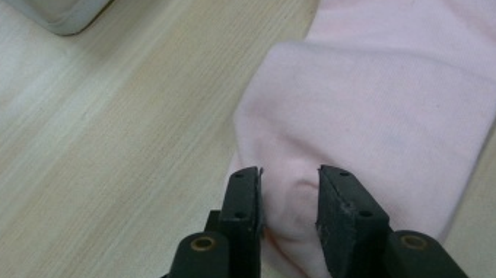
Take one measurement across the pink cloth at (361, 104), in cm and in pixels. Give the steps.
Physical size: about 9.0 cm
Edges: (270, 51), (471, 167)
Size in the image = sqrt((471 - 270)^2 + (167 - 51)^2) = 232 px
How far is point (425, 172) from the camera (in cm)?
11.6
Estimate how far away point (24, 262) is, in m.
0.134
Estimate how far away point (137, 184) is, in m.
0.136
